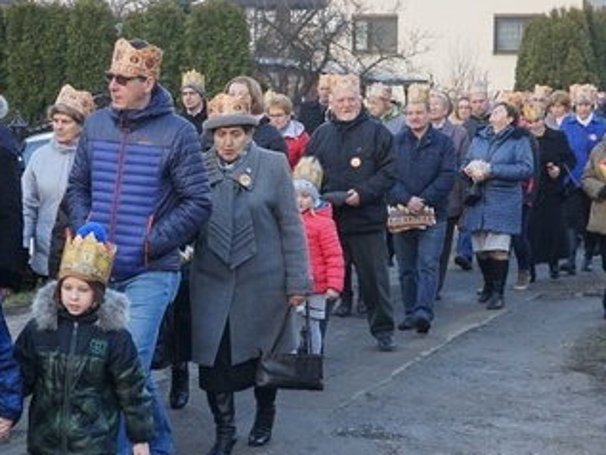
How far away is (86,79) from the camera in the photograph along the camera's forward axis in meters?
28.2

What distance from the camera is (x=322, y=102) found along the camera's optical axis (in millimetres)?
18639

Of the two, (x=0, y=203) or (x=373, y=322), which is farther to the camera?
(x=373, y=322)

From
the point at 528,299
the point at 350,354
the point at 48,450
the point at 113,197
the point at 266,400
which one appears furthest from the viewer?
the point at 528,299

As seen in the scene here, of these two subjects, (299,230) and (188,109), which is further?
(188,109)

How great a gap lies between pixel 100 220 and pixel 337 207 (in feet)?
18.2

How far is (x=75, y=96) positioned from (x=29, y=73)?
18215 mm

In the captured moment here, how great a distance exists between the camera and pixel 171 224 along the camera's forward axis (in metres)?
7.90

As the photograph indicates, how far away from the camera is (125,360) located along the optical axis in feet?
21.6

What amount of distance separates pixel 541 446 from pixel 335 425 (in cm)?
125

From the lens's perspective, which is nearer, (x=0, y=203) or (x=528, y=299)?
(x=0, y=203)

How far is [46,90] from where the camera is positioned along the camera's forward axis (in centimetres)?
2840

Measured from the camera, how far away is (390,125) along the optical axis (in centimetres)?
1863

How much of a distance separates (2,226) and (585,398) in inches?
174

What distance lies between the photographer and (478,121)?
18885 millimetres

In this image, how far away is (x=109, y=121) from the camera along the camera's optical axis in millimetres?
8049

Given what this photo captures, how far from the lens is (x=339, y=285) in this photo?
10896 mm

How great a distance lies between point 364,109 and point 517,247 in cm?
471

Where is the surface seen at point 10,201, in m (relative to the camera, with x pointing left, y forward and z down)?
(1.65, 9.03, -0.14)

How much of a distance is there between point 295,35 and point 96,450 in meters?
28.9

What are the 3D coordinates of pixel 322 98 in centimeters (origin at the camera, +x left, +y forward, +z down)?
(-22, 1845, -147)

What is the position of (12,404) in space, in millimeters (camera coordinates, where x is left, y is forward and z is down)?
(1152, 6347, 704)

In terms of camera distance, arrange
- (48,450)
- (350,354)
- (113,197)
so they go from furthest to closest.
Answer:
(350,354) → (113,197) → (48,450)
